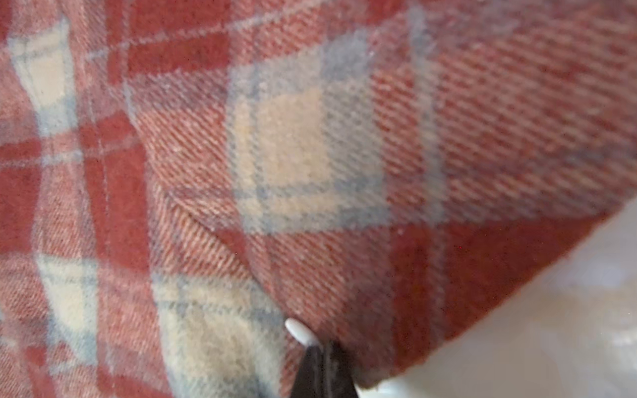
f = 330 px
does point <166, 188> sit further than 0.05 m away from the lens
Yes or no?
yes

